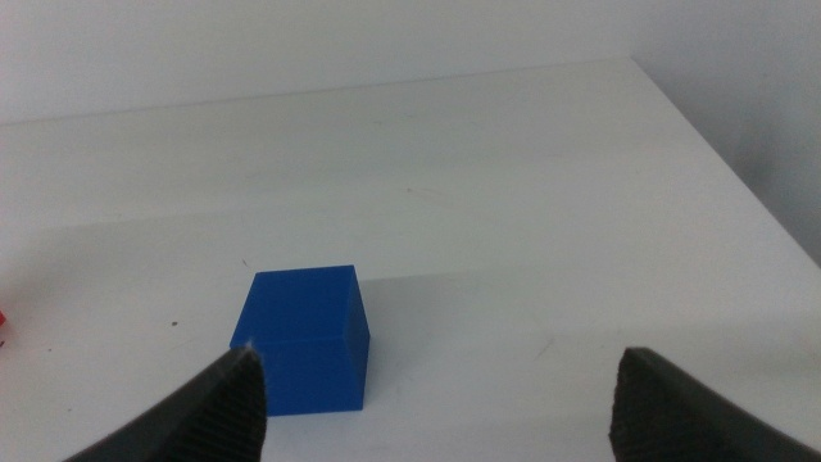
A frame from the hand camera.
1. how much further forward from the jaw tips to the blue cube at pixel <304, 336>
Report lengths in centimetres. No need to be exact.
12 centimetres
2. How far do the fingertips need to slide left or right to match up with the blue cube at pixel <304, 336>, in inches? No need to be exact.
2 inches to the left
